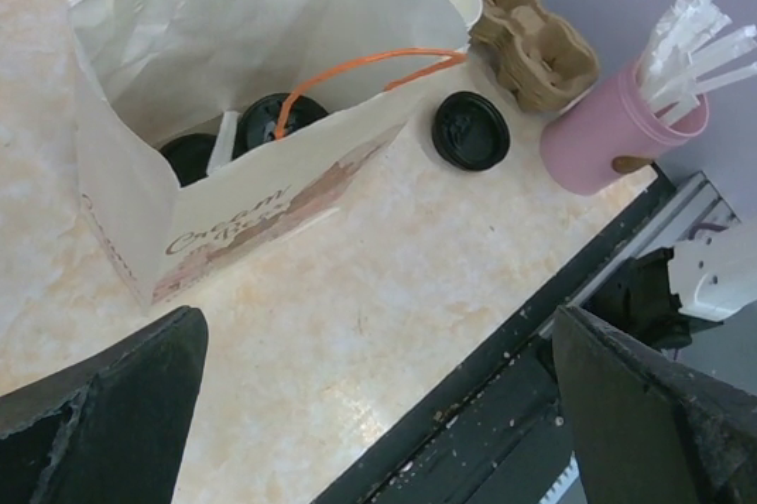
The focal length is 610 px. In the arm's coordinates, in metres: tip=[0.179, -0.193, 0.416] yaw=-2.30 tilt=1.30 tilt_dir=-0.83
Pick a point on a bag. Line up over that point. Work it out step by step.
Bag: at (236, 26)
Going straight down, the gripper lands at: (198, 448)
Gap right in the image ~ -0.026 m (measured parallel to the ground, though from here the point appears right of the landing spot)
Gap up in the image ~ 0.264 m
Image right, in the arm's axes = (cos(yaw), sin(yaw)) = (cos(-2.30), sin(-2.30)) = (-0.666, -0.746)
Image up, in the arm's axes = (-sin(yaw), cos(yaw)) = (0.746, -0.666)
Move = gap right * image right + gap up * image up = -0.026 * (-0.666, -0.746) + 0.264 * (0.746, -0.666) = (0.214, -0.156) m
Target = tip + move = (0.179, -0.193) + (0.214, -0.156) = (0.393, -0.349) m
Distance to move = sqrt(0.214**2 + (-0.156)**2) = 0.265 m
Lined up before the move (within 0.02 m)? 0.265 >= 0.02, so no
